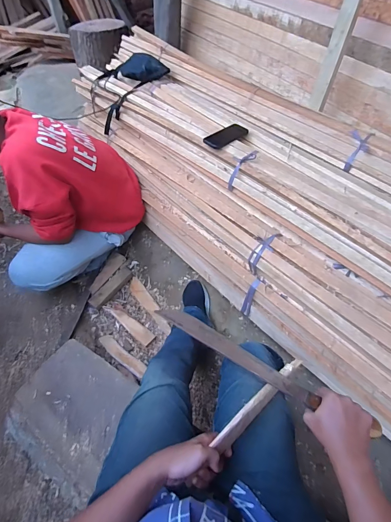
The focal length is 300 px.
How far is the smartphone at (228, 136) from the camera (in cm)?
109.6
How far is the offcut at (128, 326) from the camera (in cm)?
127.9
